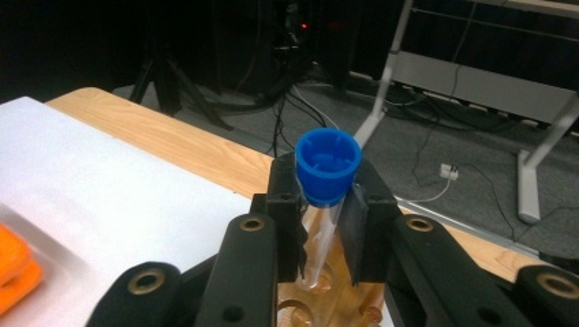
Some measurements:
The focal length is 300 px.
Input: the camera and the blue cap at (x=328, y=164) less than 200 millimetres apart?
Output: Yep.
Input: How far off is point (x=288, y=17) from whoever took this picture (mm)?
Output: 1732
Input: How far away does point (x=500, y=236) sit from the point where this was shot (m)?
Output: 1.113
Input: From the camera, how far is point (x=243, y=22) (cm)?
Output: 133.9
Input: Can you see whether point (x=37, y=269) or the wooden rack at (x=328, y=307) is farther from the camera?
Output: point (x=37, y=269)
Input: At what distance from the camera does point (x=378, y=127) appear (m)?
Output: 1.606
